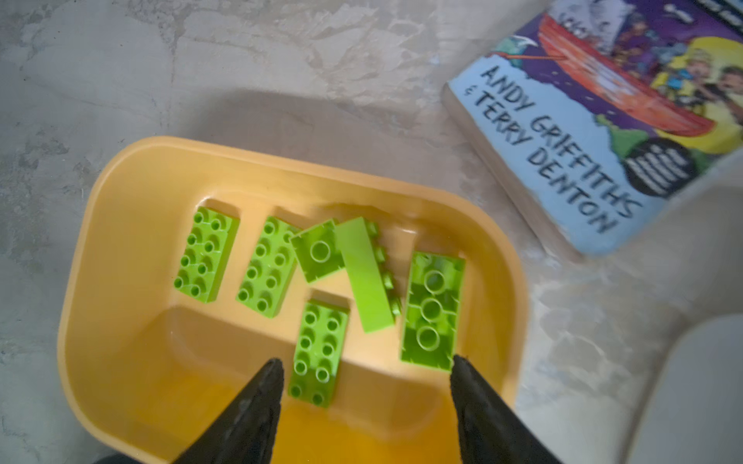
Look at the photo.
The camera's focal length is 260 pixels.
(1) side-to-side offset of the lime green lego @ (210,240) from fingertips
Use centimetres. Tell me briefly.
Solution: Around 12.1 centimetres left.
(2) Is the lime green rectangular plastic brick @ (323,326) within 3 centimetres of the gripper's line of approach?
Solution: no
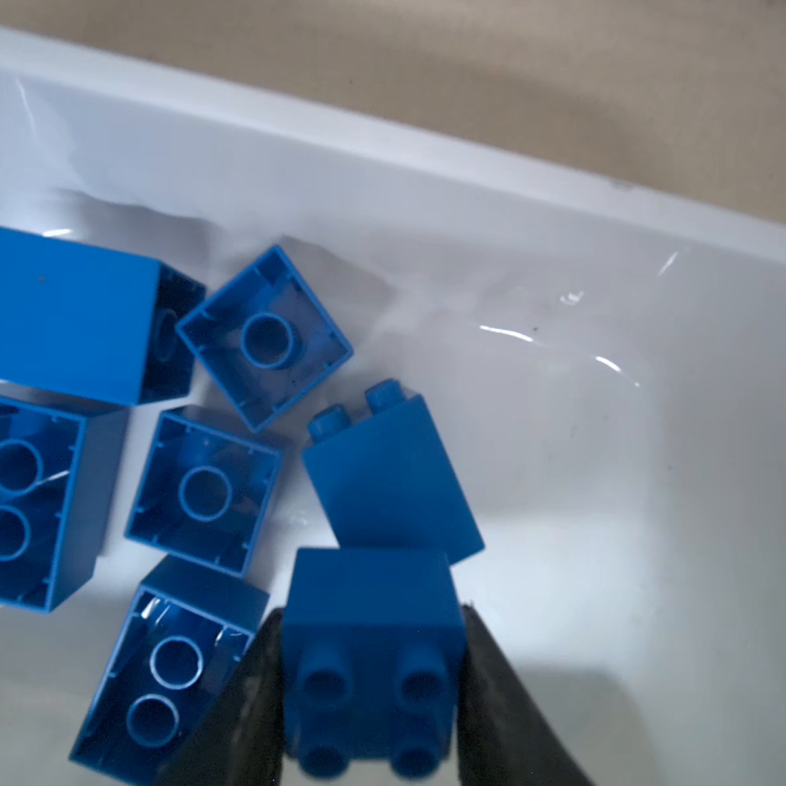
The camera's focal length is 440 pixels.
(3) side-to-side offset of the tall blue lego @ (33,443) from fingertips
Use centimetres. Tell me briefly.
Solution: Around 8.7 centimetres left.
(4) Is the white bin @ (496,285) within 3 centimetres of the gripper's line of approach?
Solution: no
